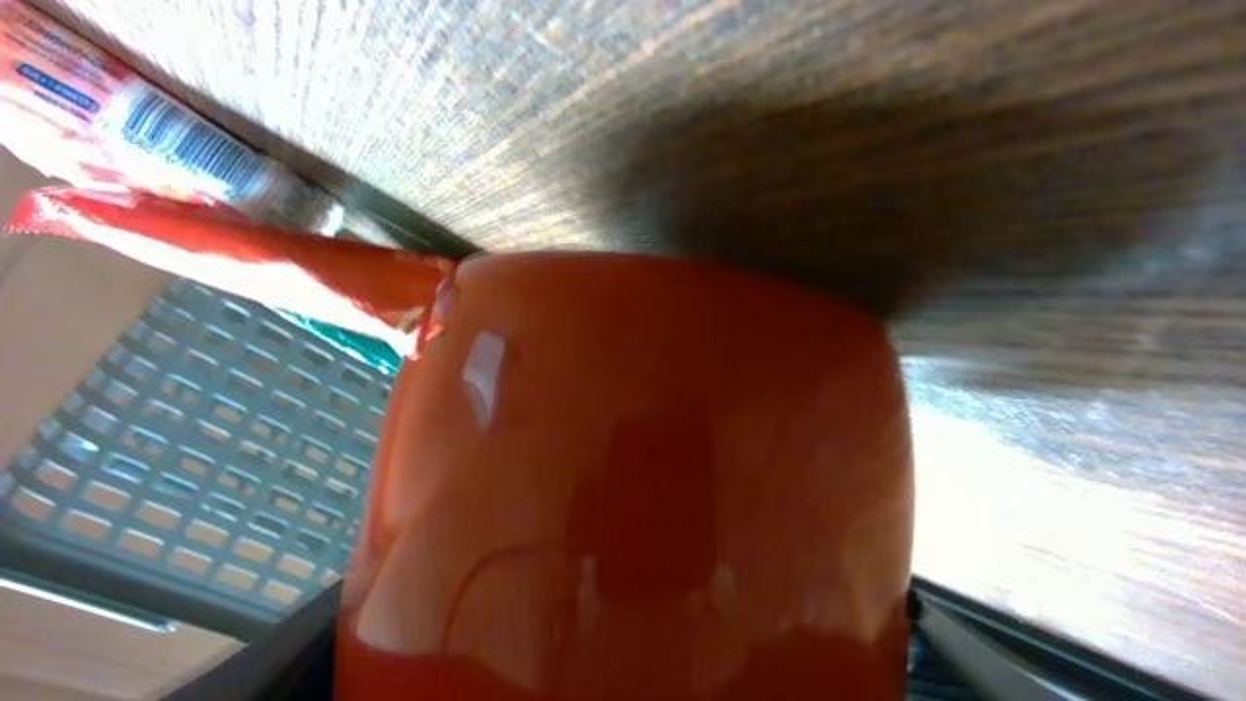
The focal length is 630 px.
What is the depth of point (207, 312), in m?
0.49
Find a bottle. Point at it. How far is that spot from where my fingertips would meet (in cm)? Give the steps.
Where the fingertips would meet: pixel (615, 580), depth ≈ 9.5 cm
Bottle: pixel (643, 448), depth ≈ 6.2 cm
Forward = object depth - fingertip depth = 6.2 - 9.5 = -3.3 cm
Right of the fingertips ≈ 0.3 cm
Down from the fingertips ≈ -2.5 cm
Straight-line distance = √(forward² + right² + down²) = √((-3.3)² + 0.3² + (-2.5)²) = 4.2 cm
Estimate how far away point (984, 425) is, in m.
0.09
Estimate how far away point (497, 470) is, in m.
0.06
